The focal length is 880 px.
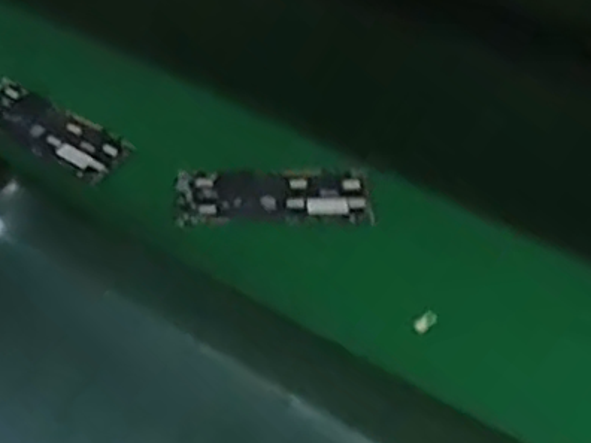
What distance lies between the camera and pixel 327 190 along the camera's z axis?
557 millimetres

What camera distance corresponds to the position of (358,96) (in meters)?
1.304

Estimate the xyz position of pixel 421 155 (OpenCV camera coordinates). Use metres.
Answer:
(0.190, -0.099, 1.347)

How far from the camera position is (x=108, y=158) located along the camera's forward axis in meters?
0.566

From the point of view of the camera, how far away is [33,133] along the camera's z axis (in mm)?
582

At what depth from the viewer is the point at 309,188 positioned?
1.829 feet

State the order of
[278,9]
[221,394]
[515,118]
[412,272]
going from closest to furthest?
[221,394] < [412,272] < [278,9] < [515,118]

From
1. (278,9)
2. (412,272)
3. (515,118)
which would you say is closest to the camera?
(412,272)

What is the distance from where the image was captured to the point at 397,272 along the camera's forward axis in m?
0.520

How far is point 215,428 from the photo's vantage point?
1.478ft

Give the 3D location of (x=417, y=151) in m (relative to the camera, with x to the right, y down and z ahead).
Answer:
(0.183, -0.106, 1.345)

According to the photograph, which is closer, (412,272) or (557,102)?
(412,272)

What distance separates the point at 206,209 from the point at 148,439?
157mm

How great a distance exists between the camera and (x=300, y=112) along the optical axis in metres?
1.293

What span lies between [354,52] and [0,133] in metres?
0.783

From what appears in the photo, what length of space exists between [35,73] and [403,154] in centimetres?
63.3

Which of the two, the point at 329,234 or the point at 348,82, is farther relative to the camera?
the point at 348,82

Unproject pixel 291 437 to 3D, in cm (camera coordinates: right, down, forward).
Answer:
(-0.2, 11.0, 44.6)

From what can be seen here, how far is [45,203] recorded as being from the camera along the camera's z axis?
0.542 metres

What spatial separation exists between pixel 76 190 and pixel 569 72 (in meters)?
0.918

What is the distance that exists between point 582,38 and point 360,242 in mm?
847

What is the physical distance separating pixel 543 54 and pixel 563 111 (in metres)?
0.088

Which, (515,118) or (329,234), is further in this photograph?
(515,118)
